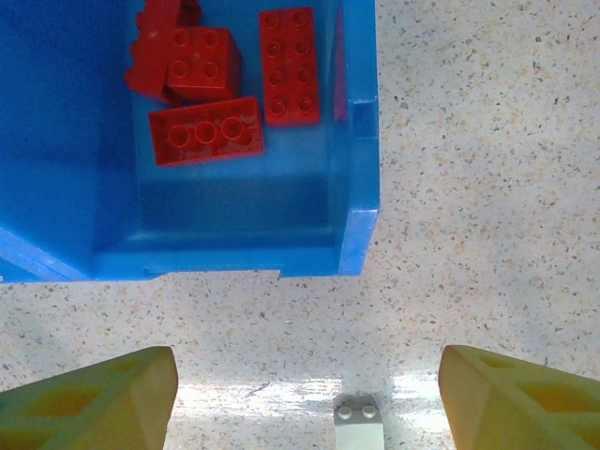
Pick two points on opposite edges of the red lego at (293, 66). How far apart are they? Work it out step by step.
Physical span ~ 3.1 cm
Edges: (263, 69), (316, 65)
Span in pixels = sqrt((316 - 263)**2 + (69 - 65)**2) = 53 px
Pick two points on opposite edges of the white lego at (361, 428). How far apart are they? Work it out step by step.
Physical span ~ 3.0 cm
Edges: (335, 430), (381, 427)
Span in pixels = sqrt((381 - 335)**2 + (430 - 427)**2) = 46 px
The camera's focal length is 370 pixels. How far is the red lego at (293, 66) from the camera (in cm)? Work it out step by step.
Distance from the camera = focal length * physical span / span in pixels = 370 * 3.1 / 53 = 21.6 cm
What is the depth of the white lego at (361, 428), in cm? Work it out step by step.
Distance from the camera = focal length * physical span / span in pixels = 370 * 3.0 / 46 = 24.1 cm
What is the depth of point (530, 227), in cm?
23.4
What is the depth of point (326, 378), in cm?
25.0
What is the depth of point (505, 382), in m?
0.069
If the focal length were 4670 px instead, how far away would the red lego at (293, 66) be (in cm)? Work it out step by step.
Distance from the camera = focal length * physical span / span in pixels = 4670 * 3.1 / 53 = 273.2 cm
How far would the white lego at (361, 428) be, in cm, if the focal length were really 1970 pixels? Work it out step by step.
Distance from the camera = focal length * physical span / span in pixels = 1970 * 3.0 / 46 = 128.5 cm
